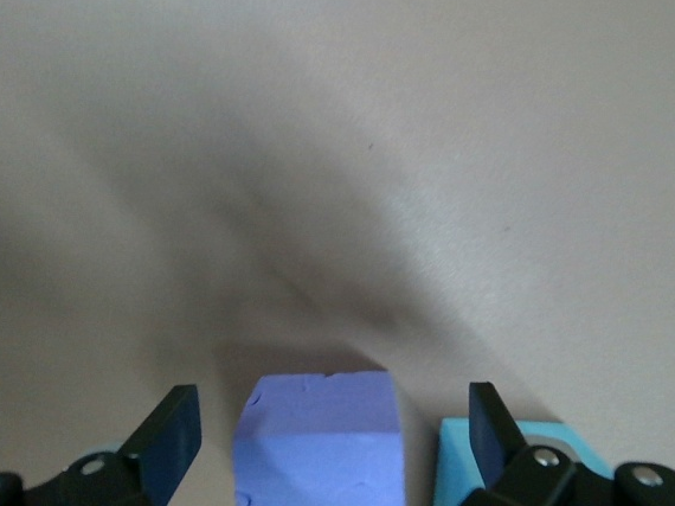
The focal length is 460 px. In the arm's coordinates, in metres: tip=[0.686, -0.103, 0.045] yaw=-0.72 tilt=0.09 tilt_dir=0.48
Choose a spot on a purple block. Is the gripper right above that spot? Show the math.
Purple block: pixel (319, 437)
Where the gripper would land: (337, 351)
Error right in the picture ≈ -0.006 m
Error up in the picture ≈ -0.012 m
Picture right, in the arm's axes = (cos(yaw), sin(yaw)) = (cos(-0.72), sin(-0.72)) = (0.752, -0.659)
Picture up, in the arm's axes = (-sin(yaw), cos(yaw)) = (0.659, 0.752)
Move = error right × picture right + error up × picture up = -0.006 × (0.752, -0.659) + (-0.012) × (0.659, 0.752) = (-0.012, -0.005) m
New position = tip + move = (0.686, -0.103) + (-0.012, -0.005) = (0.674, -0.108) m
Length of the move = √((-0.012)² + (-0.005)²) = 0.013 m
Lined up (within 0.02 m)? 0.013 < 0.02, so yes
